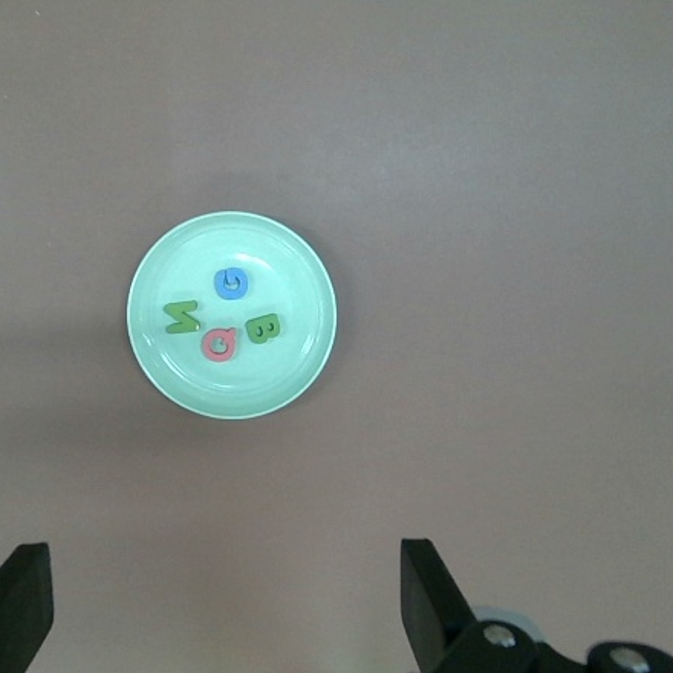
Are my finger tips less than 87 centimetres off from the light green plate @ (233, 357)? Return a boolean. True
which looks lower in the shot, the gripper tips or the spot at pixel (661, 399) The gripper tips
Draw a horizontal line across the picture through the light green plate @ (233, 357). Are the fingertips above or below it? Below
